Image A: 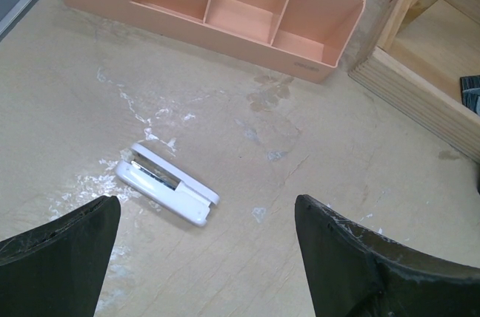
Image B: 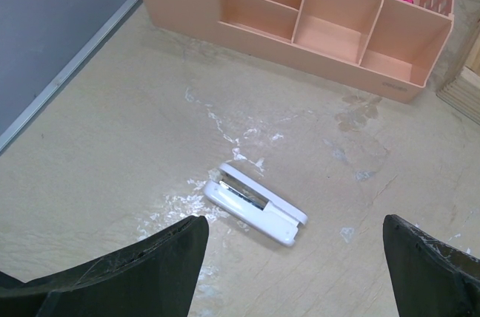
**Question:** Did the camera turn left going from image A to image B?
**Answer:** Yes

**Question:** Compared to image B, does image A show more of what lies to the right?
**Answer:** Yes

